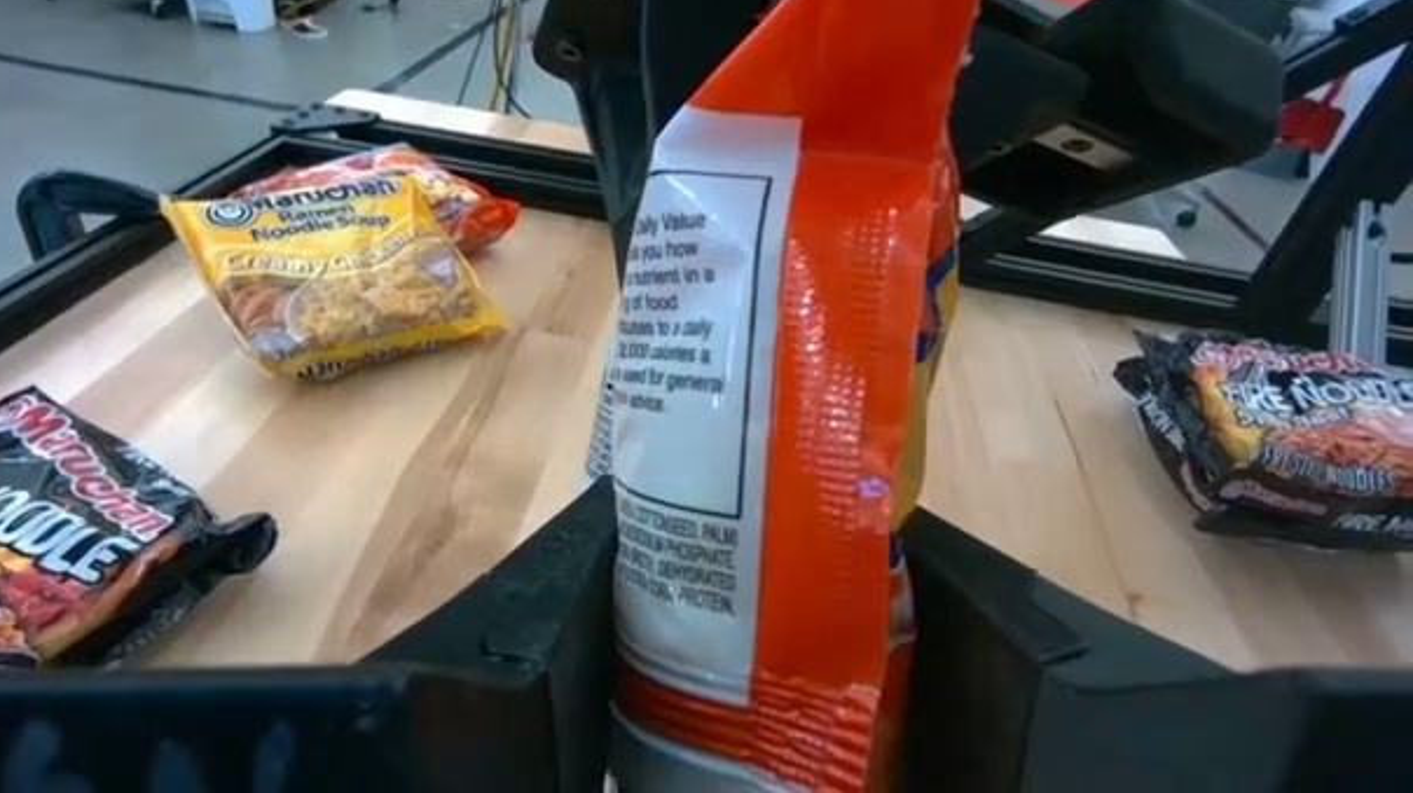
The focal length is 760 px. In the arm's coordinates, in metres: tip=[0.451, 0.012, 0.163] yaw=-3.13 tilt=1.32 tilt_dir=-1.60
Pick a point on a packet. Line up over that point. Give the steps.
Packet: at (794, 352)
Where the gripper would land: (741, 511)
Error right in the image: about -0.003 m
Error up in the image: about -0.016 m, after correcting for the viewing angle (in raw pixels, the point is above the landing spot)
Image right, in the arm's axes = (cos(yaw), sin(yaw)) = (cos(-3.13), sin(-3.13)) = (-1.000, -0.012)
Image up, in the arm's axes = (-sin(yaw), cos(yaw)) = (0.012, -1.000)
Move = error right * image right + error up * image up = -0.003 * (-1.000, -0.012) + (-0.016) * (0.012, -1.000) = (0.003, 0.016) m
Target = tip + move = (0.451, 0.012) + (0.003, 0.016) = (0.454, 0.028) m
Distance to move = sqrt(0.003^2 + 0.016^2) = 0.016 m
Lined up before moving (within 0.02 m)? 0.016 < 0.02, so yes
